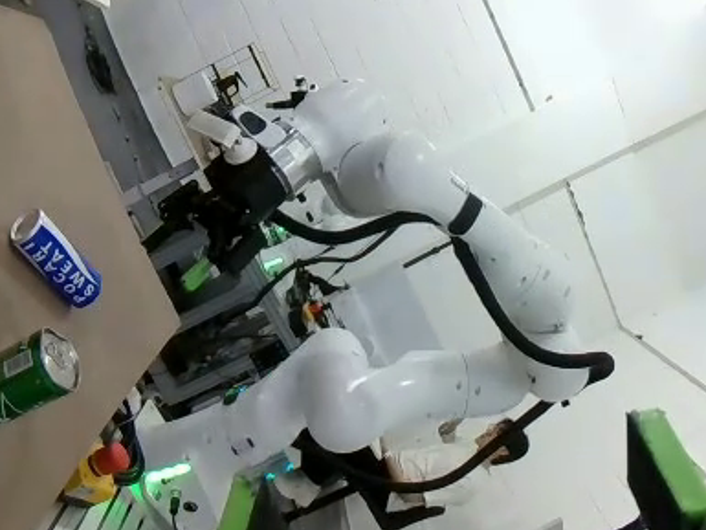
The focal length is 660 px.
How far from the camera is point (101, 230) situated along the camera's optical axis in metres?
0.997

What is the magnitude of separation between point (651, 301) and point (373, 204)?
174.94 inches

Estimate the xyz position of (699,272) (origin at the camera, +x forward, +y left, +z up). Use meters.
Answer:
(4.533, -2.609, -0.060)

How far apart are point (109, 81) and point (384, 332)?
8.170 ft

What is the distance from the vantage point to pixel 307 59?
14.135 feet

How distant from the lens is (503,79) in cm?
429.2

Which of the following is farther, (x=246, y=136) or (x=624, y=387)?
(x=624, y=387)

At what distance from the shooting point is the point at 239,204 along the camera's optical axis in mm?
714

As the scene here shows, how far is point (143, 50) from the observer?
433.0 centimetres

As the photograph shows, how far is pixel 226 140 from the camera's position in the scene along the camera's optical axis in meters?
0.698

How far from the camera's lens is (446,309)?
4.334m

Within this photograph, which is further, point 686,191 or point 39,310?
point 686,191

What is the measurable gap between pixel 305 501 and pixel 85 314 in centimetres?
309.7

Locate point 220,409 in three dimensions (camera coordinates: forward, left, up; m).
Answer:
(1.085, 0.225, -0.241)

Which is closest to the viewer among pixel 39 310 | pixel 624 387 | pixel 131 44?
pixel 39 310

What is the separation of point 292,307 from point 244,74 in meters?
1.188

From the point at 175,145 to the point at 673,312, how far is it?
370.6 cm

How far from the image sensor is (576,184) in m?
4.437

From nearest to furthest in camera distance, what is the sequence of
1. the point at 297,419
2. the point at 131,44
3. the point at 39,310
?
the point at 39,310, the point at 297,419, the point at 131,44

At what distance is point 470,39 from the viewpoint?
166.58 inches

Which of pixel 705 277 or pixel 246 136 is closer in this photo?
pixel 246 136

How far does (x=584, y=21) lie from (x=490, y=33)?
2.194ft

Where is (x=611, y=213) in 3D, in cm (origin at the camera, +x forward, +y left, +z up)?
(449.6, -185.1, 37.2)
